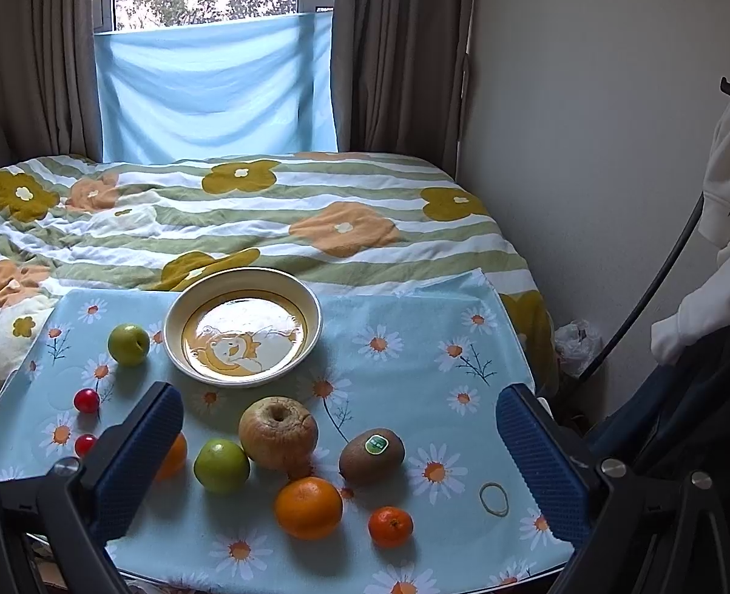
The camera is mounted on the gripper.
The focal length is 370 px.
What is the distance between the camera and point column 53, row 187?
a: 101.7 cm
b: 216.8 cm
a
Which lies at the greater depth: point column 157, row 176 or point column 531, row 84?
a: point column 531, row 84
b: point column 157, row 176
b
Estimate the camera's range to point column 410, row 34.
a: 196.2 cm
b: 47.0 cm
c: 121.8 cm
d: 75.7 cm
c
Distance, point column 157, row 176 to point column 53, row 187?
a: 82.0 cm
b: 47.8 cm
b
From the camera's point of view, is point column 569, row 335 or point column 71, row 506 farther away?
a: point column 569, row 335
b: point column 71, row 506
a
